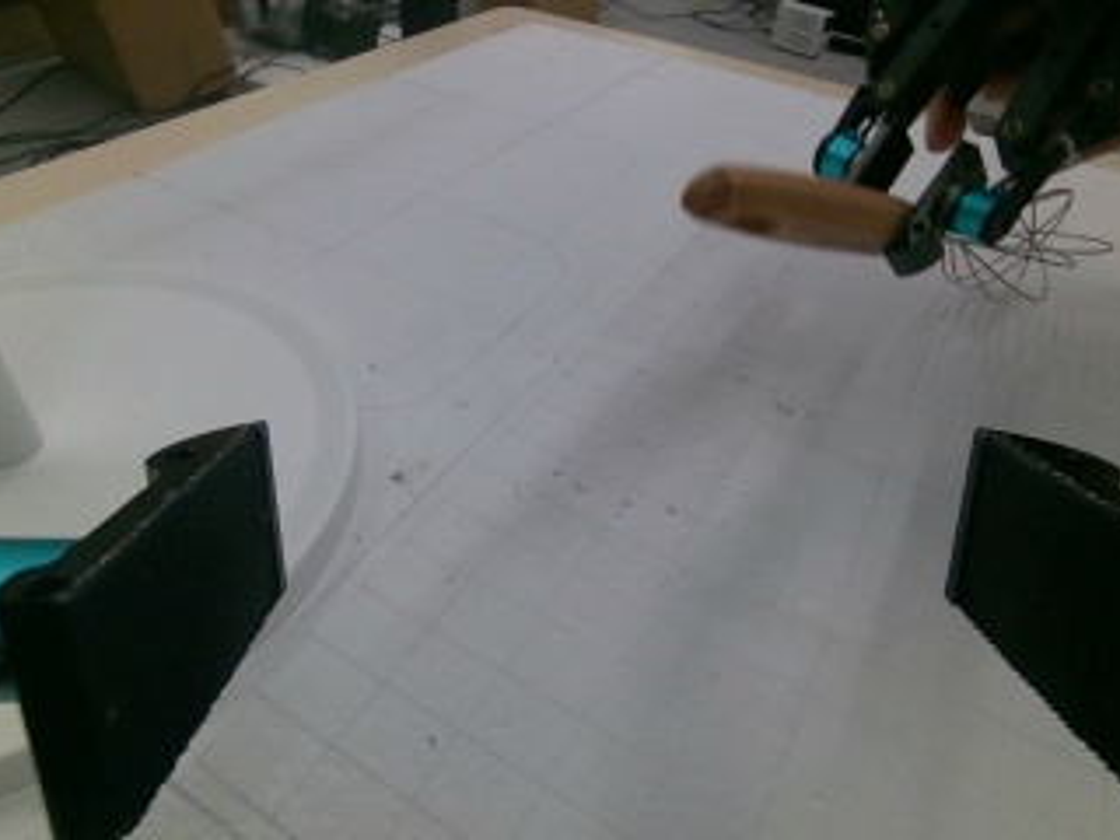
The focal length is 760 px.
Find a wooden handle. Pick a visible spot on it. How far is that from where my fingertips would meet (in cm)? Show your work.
Where the fingertips would meet: at (604, 470), depth ≈ 11.4 cm
Wooden handle: at (792, 208), depth ≈ 21.5 cm
Ahead = object depth - fingertip depth = 21.5 - 11.4 = 10.1 cm
Right of the fingertips ≈ 6.2 cm
Down from the fingertips ≈ -6.8 cm
Distance = √(ahead² + right² + down²) = √(10.1² + 6.2² + (-6.8)²) = 13.7 cm
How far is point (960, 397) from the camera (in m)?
0.305
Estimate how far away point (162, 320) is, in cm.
28.5
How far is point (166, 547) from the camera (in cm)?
7.2
